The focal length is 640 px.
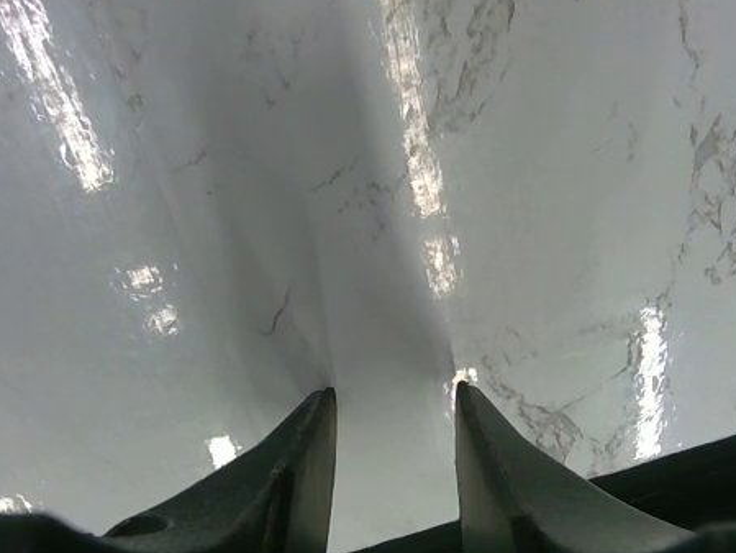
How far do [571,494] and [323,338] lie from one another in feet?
0.23

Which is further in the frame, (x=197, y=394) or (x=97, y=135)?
(x=197, y=394)

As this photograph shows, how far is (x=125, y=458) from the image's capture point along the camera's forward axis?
0.483 ft

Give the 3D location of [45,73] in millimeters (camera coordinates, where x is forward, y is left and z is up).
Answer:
(111, 53, 34)

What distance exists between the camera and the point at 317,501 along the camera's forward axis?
112 mm

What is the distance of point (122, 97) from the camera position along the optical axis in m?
0.12

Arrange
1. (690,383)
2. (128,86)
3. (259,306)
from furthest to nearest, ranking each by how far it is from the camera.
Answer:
(690,383), (259,306), (128,86)

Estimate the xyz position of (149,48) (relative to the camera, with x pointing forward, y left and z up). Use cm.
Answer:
(11.2, 3.6, 3.8)

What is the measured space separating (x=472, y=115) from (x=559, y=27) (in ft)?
0.07

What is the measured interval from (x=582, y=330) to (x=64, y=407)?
0.392ft

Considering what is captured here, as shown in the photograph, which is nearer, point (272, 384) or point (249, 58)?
point (249, 58)

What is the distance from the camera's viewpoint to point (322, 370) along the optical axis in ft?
0.48

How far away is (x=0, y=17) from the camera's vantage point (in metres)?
0.11

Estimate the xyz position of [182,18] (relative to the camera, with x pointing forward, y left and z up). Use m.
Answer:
(0.111, 0.031, 0.043)

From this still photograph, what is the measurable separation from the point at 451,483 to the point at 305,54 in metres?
0.11

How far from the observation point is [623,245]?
0.477 feet

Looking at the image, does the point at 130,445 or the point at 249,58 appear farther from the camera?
the point at 130,445

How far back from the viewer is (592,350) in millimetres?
157

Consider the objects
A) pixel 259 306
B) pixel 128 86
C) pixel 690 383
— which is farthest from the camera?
pixel 690 383

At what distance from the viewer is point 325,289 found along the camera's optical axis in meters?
0.14

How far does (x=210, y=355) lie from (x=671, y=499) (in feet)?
0.50

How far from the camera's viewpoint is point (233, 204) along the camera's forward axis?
0.13 meters

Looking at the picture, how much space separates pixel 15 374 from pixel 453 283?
0.09 m
